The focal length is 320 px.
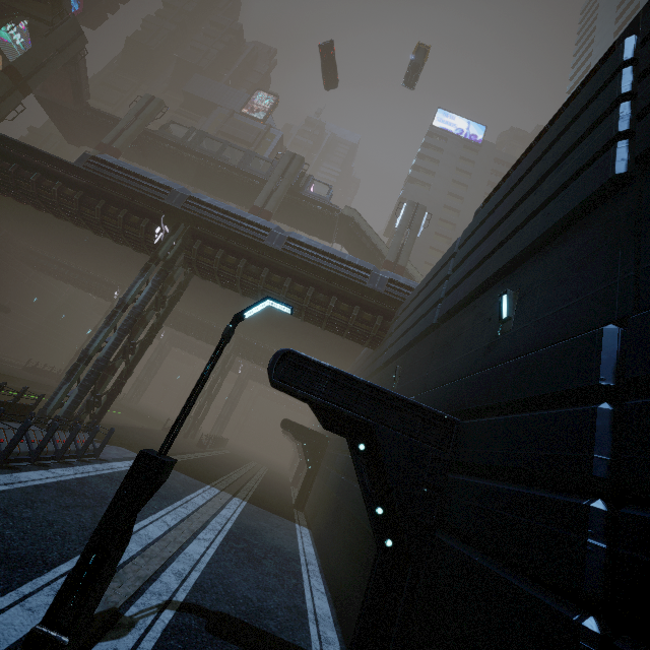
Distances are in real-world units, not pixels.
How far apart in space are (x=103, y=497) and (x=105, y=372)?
10009mm

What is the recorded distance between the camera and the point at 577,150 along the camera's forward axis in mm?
5836

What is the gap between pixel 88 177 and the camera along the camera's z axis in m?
18.0

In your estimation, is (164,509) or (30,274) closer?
(164,509)

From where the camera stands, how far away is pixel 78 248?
101 feet

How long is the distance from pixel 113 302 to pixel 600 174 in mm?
42664

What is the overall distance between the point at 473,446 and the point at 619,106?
5.87 meters

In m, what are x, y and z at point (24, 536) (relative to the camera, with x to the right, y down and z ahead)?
(-5.79, 4.08, 6.27)

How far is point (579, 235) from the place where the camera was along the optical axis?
514cm

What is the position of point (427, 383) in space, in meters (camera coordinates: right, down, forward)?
(2.86, 1.64, 9.11)

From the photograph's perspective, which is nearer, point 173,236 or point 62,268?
point 173,236

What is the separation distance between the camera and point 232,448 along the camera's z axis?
46.5 meters

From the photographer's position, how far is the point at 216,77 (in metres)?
74.2

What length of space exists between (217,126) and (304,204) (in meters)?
29.8

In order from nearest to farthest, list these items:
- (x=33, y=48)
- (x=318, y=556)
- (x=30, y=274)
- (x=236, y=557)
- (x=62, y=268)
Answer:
(x=236, y=557) → (x=318, y=556) → (x=33, y=48) → (x=62, y=268) → (x=30, y=274)

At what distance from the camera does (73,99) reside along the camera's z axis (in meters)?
34.8

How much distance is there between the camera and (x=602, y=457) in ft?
10.2

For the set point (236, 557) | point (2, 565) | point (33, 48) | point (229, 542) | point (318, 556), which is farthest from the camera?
point (33, 48)

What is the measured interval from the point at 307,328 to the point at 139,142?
94.7 ft

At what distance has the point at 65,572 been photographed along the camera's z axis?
576cm

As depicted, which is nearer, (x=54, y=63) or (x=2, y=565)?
(x=2, y=565)

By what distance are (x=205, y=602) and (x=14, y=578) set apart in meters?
3.35

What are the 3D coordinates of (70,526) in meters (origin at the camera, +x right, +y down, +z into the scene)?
(-5.74, 4.55, 7.33)
